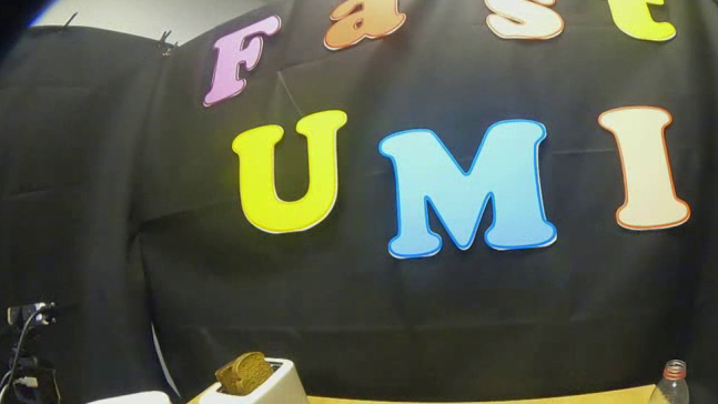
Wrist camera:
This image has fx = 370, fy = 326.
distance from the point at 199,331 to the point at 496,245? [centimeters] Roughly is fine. Somewhere around 85 cm.
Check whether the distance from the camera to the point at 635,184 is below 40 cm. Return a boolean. False
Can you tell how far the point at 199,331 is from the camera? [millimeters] Estimated at 907 mm.
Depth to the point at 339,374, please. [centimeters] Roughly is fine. Somewhere near 75 cm.
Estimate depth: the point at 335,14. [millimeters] That's 885 mm.
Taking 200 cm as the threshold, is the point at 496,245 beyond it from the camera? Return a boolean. False
